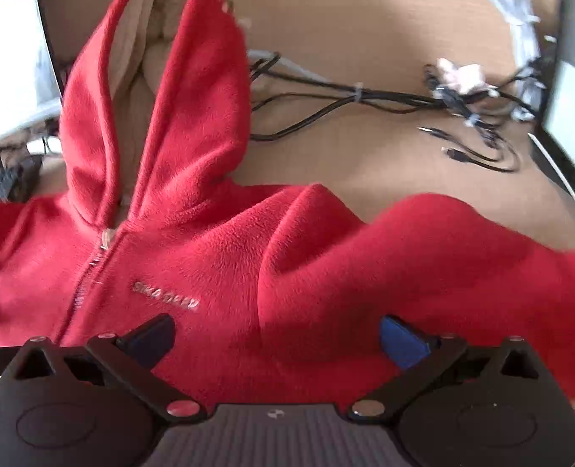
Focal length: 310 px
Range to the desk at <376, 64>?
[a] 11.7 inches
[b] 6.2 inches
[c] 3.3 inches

[a]

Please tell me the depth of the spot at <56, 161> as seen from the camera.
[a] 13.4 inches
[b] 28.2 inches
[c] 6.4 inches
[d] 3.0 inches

[a]

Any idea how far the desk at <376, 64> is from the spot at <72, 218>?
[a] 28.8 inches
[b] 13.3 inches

[b]

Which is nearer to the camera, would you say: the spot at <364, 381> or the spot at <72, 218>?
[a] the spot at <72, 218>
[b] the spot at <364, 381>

[b]

